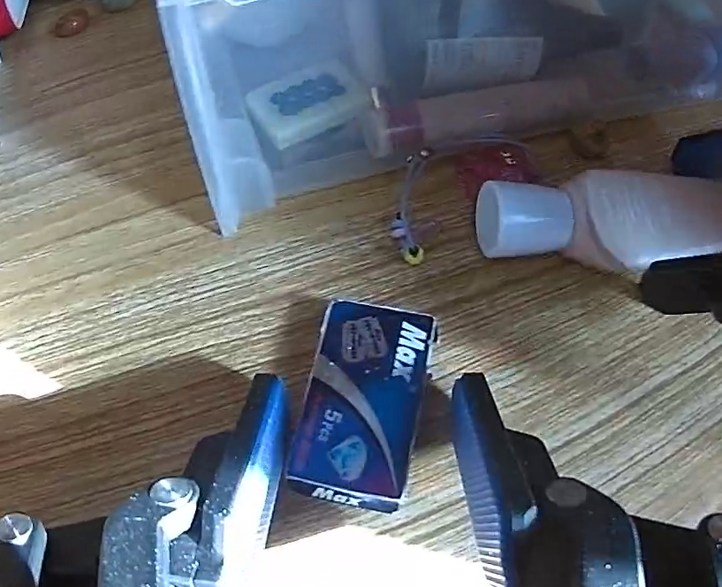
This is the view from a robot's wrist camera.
Question: How far does the camera sit from the wooden table at x=551, y=353?
Answer: 14 cm.

Question: How far does the camera sit from the spot at pixel x=160, y=289?
Answer: 15 cm.

Question: How far does the camera sit from the spot at pixel x=506, y=307?
Answer: 15 cm.

Question: How far does the camera sit from the spot at pixel x=666, y=2?
Answer: 14 cm.

Question: How far does the camera sit from the spot at pixel x=91, y=339?
Answer: 14 cm.

